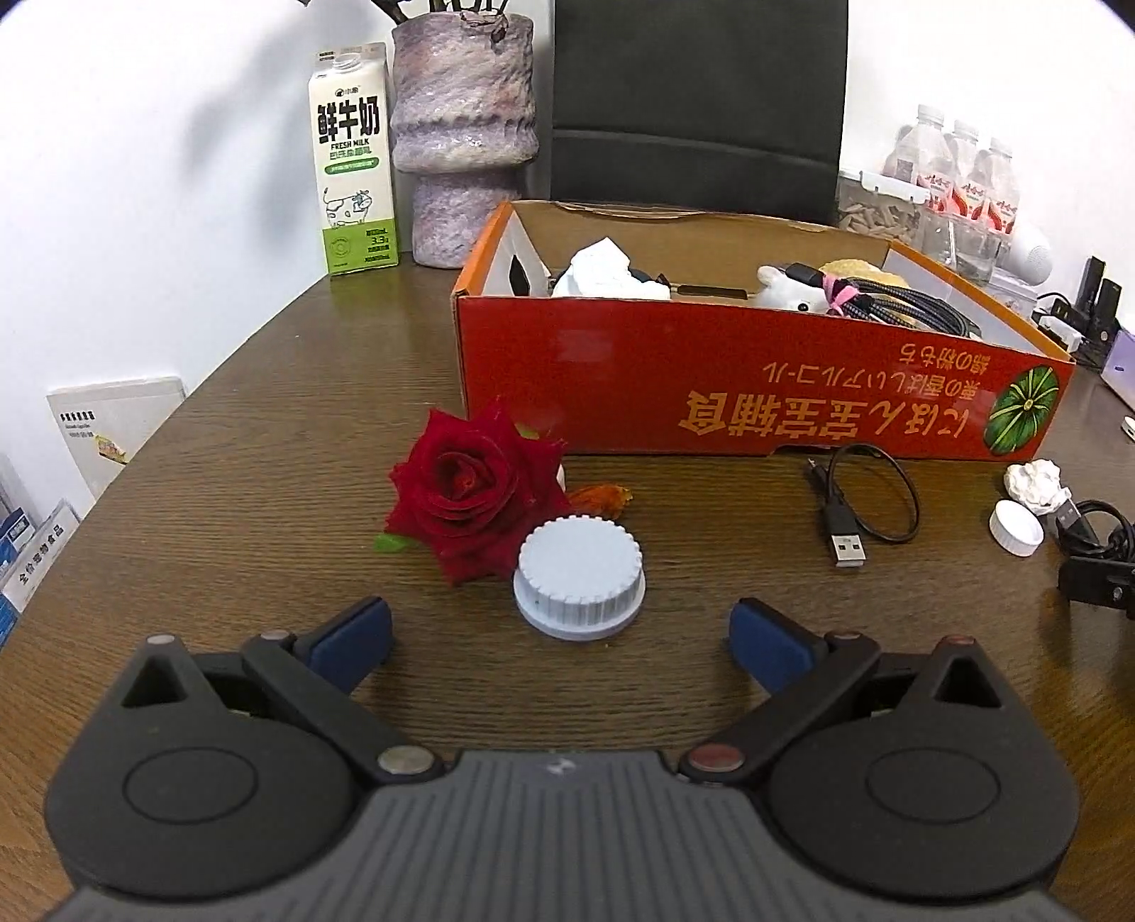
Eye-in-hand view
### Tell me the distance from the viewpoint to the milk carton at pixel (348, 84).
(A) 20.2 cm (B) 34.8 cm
(B)

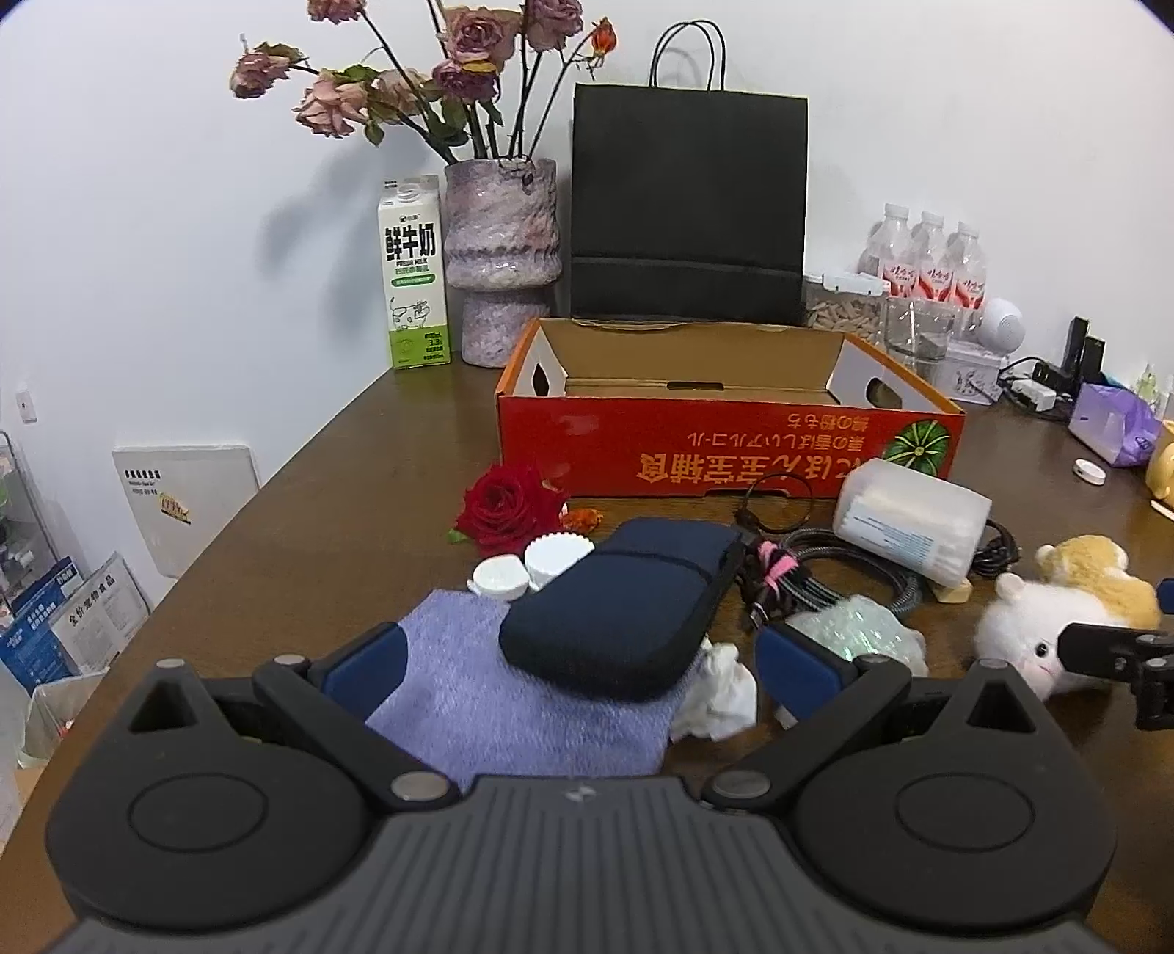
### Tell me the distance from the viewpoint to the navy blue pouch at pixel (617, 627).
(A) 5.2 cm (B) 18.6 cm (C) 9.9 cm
(B)

